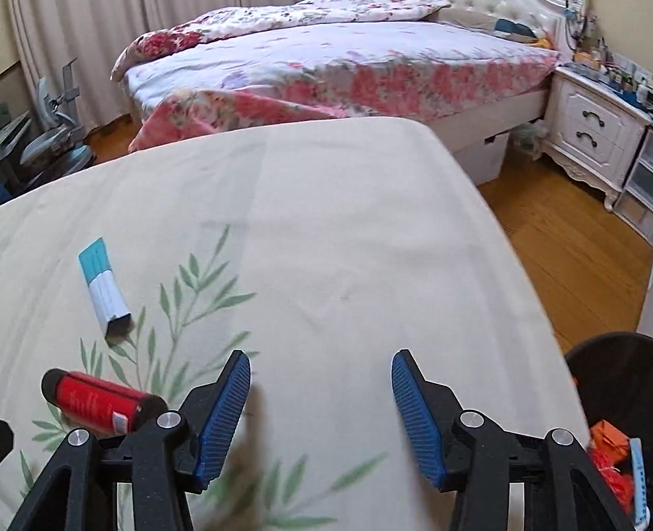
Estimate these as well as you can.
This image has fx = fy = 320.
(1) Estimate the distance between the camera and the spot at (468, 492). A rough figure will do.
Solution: Approx. 50 millimetres
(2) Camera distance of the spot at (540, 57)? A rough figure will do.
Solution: Approx. 957 millimetres
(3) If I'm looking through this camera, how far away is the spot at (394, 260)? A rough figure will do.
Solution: Approx. 162 millimetres
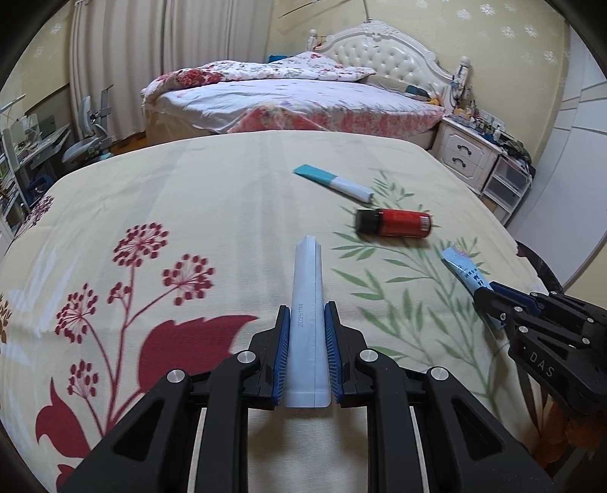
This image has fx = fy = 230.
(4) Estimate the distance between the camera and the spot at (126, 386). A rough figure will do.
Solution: Approx. 89 millimetres
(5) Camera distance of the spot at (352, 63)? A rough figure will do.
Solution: Approx. 1792 millimetres
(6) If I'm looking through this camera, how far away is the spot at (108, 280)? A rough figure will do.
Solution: Approx. 134 millimetres
